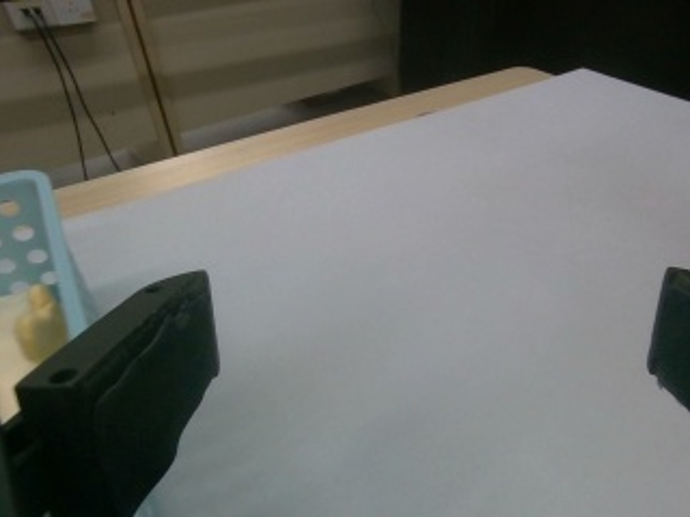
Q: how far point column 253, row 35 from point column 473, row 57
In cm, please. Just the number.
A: 68.5
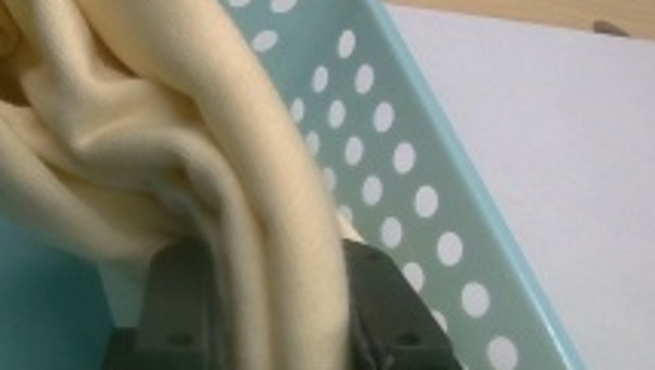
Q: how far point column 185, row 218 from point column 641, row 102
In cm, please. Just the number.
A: 43.4
